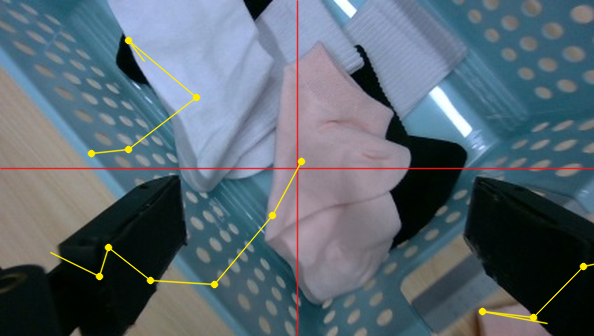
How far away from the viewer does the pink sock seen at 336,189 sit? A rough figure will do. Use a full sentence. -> Looking through the camera, the pink sock seen at 336,189 is about 173 millimeters away.
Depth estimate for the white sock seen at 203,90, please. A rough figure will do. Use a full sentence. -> The distance from the camera to the white sock seen at 203,90 is 189 millimeters.
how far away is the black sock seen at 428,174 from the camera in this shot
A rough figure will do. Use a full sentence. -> The depth at the black sock seen at 428,174 is 186 millimeters.
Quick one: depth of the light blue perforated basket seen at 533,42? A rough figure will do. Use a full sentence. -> The light blue perforated basket seen at 533,42 sits 158 millimeters from the camera.
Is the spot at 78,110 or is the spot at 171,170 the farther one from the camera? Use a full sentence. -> Given the spot at 78,110 and the spot at 171,170, the farther one from the lens is the spot at 171,170.
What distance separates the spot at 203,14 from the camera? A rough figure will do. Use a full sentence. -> The distance from the camera to the spot at 203,14 is 195 millimeters.
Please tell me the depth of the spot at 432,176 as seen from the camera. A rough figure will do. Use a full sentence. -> From the viewpoint of this photo, the spot at 432,176 is 185 millimeters away.
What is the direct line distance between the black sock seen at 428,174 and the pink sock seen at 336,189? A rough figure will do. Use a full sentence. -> The straight-line distance between the black sock seen at 428,174 and the pink sock seen at 336,189 is 60 millimeters.
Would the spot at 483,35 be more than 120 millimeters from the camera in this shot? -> yes
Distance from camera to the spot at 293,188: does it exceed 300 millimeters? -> no
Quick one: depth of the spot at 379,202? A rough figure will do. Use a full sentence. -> The camera is separated from the spot at 379,202 by 168 millimeters.
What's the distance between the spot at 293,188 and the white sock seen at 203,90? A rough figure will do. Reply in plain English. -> Straight-line distance, the spot at 293,188 to the white sock seen at 203,90: 83 millimeters.
